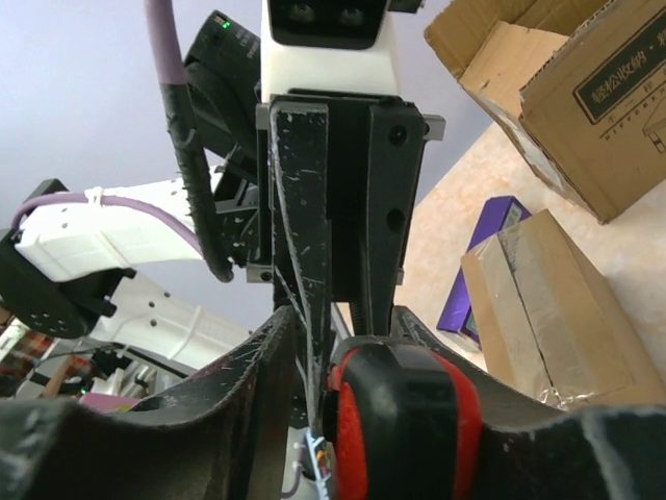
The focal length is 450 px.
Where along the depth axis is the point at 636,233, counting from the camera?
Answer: ~44.1 centimetres
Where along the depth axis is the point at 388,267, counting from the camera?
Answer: ~17.3 centimetres
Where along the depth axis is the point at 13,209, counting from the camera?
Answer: ~69.2 centimetres
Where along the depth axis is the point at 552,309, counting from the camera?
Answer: ~32.6 centimetres
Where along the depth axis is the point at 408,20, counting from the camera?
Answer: ~69.5 centimetres
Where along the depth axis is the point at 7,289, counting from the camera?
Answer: ~39.4 centimetres
